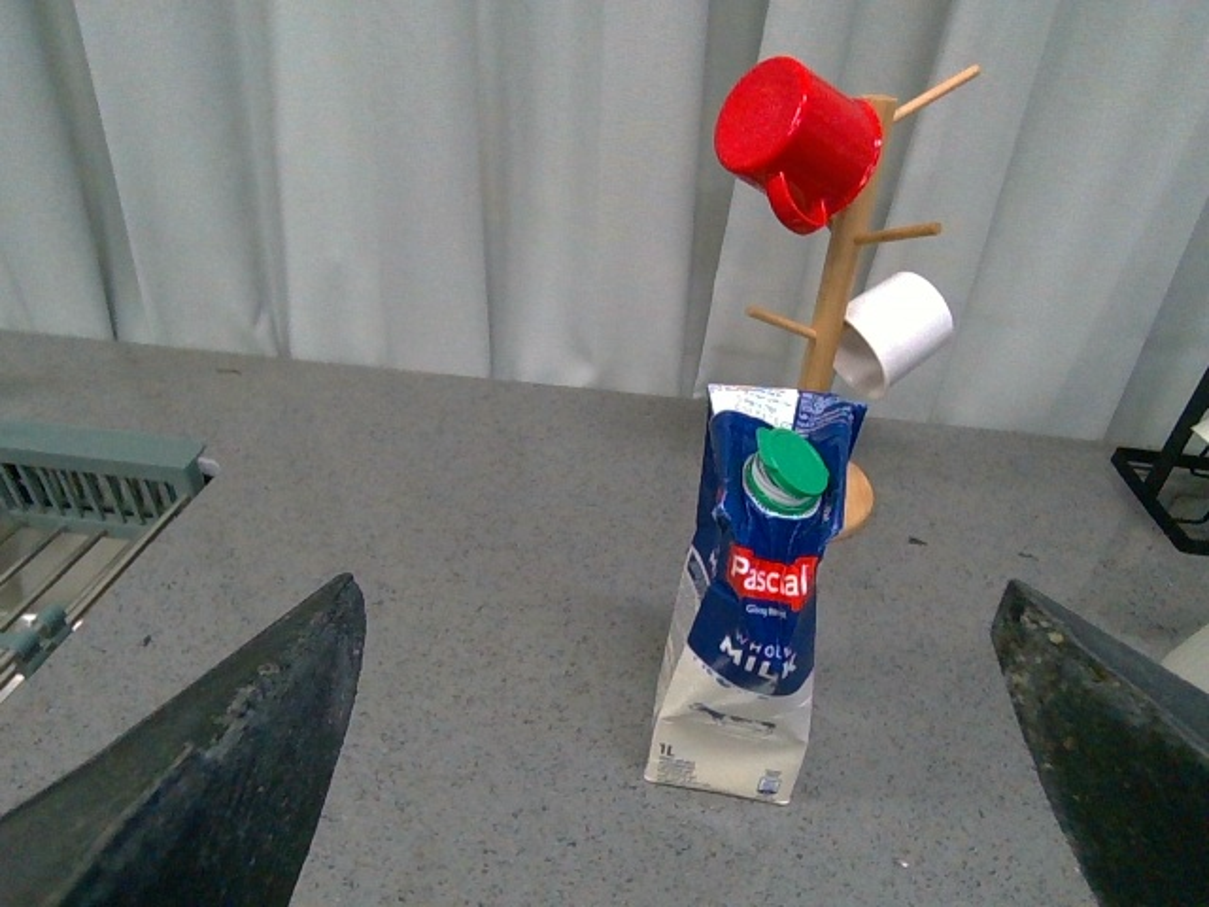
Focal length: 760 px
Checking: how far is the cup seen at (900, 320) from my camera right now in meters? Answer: approx. 0.515 m
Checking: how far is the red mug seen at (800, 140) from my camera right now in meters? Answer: approx. 0.396 m
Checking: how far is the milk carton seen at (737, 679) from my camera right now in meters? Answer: approx. 0.303 m
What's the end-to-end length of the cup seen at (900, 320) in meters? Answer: approx. 0.088 m
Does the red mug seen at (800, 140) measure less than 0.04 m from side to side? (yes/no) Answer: no
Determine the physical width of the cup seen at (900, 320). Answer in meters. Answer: approx. 0.062 m
